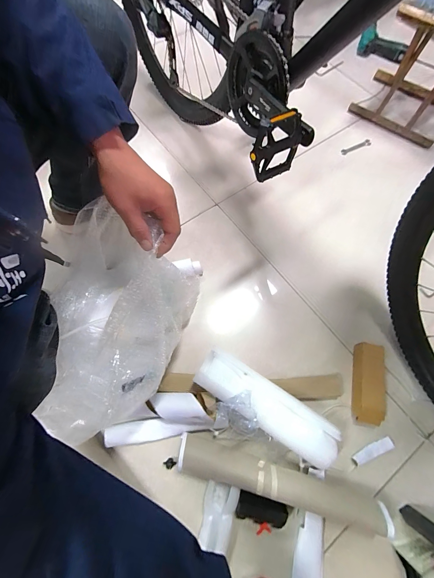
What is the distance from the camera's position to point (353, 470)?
54.6 cm

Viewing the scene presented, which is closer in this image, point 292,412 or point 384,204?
point 292,412

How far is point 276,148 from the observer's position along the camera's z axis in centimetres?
44.4

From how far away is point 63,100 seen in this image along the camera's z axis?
29.4 centimetres

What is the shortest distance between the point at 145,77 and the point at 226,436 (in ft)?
3.83

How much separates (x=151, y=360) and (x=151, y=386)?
4.4cm

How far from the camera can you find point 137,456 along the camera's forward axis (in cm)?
55.2

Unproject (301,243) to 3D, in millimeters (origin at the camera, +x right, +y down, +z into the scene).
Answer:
(241, -130, 769)

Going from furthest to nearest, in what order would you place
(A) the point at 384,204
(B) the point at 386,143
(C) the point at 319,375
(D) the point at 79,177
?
(B) the point at 386,143
(A) the point at 384,204
(C) the point at 319,375
(D) the point at 79,177

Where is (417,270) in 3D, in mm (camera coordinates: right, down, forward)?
(421, -38, 563)

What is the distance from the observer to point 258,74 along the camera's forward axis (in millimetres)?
511

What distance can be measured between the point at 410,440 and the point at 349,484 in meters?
0.17

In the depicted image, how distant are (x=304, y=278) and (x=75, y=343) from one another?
559 mm

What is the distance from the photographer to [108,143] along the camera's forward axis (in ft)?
1.03

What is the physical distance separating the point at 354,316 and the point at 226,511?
50.0 cm

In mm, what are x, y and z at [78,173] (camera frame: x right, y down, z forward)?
(-285, -239, 553)

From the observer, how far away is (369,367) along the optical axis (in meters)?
0.60

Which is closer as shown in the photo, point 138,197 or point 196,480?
point 138,197

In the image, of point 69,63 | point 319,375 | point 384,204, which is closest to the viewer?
point 69,63

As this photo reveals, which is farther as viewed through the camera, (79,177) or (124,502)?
(79,177)

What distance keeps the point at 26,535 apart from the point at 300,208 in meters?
0.85

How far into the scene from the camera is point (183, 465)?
0.53m

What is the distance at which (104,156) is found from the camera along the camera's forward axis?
31.7 centimetres
